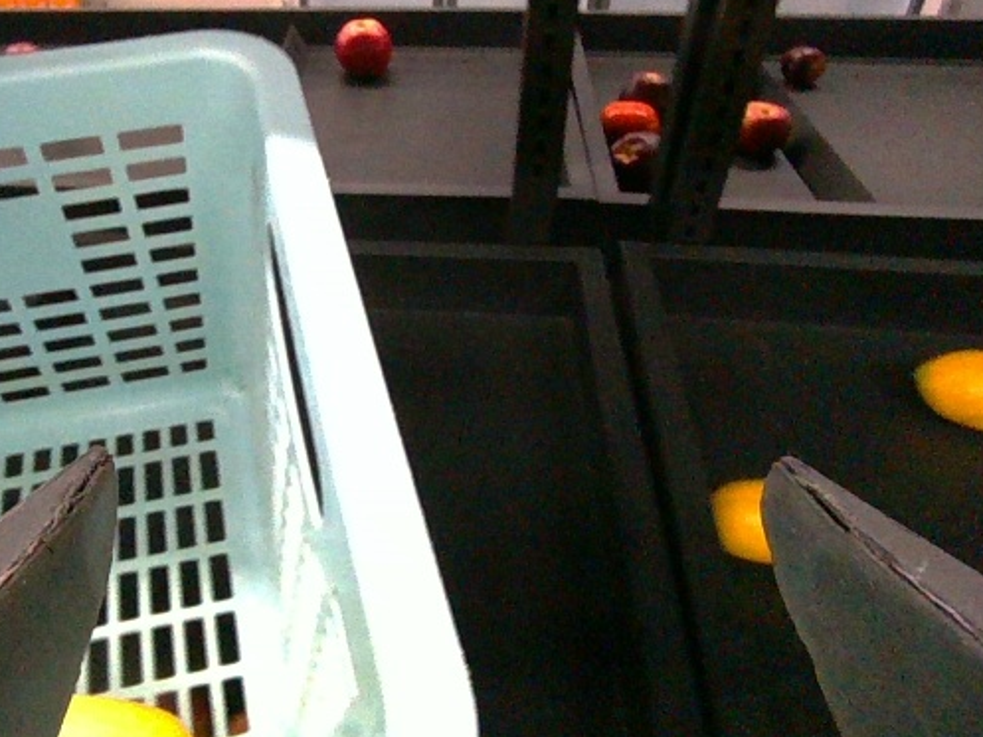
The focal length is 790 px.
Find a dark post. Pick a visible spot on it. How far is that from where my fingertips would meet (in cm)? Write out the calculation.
Where the fingertips would meet: pixel (436, 482), depth ≈ 10.0 cm
Dark post: pixel (552, 20), depth ≈ 71.6 cm
Ahead = object depth − fingertip depth = 71.6 − 10.0 = 61.6 cm
Right of the fingertips ≈ 15.4 cm
Down from the fingertips ≈ -28.3 cm
Straight-line distance = √(ahead² + right² + down²) = √(61.6² + 15.4² + (-28.3)²) = 69.5 cm
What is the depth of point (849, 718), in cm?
8.5
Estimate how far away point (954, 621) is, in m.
0.071
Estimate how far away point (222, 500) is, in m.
0.383
